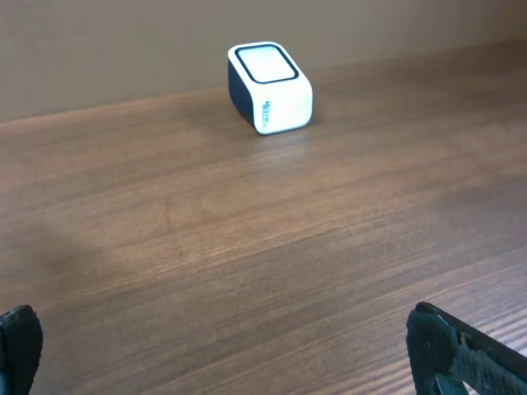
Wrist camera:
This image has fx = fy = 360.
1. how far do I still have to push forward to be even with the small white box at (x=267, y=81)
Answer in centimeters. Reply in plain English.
Roughly 42 cm ahead of the tips.
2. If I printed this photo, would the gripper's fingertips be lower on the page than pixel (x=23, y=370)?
No.
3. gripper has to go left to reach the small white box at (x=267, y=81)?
no
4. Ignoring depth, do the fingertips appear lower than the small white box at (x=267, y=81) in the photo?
Yes.
